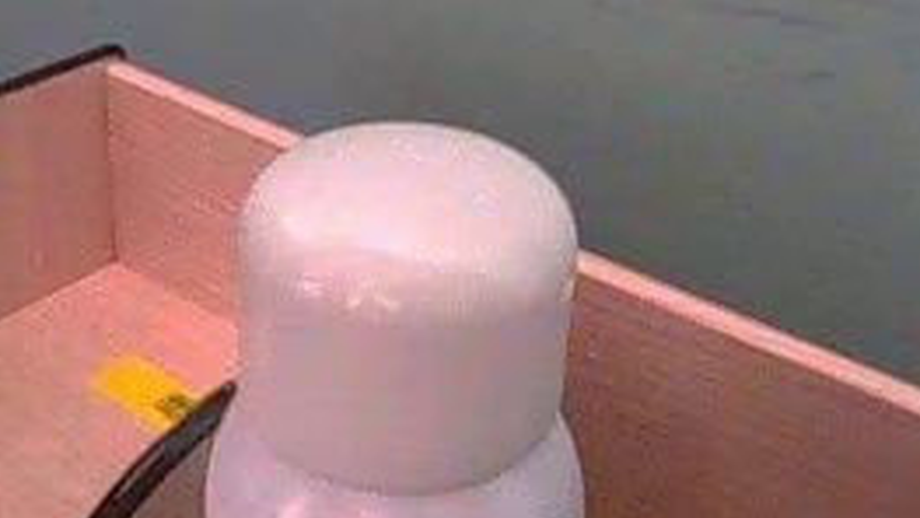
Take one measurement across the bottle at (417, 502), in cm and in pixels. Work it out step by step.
True size ≈ 3.9 cm
Endpoints: (207, 505), (581, 500)
Size in pixels = √((581 - 207)² + (505 - 500)²) = 374 px
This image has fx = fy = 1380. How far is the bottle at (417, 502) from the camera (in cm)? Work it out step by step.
Depth = focal length · true size / size in pixels = 1380 · 3.9 / 374 = 14.4 cm
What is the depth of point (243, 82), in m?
0.417
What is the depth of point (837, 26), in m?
0.294
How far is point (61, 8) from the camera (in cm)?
45.9
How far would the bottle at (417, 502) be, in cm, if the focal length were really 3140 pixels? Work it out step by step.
Depth = focal length · true size / size in pixels = 3140 · 3.9 / 374 = 32.7 cm
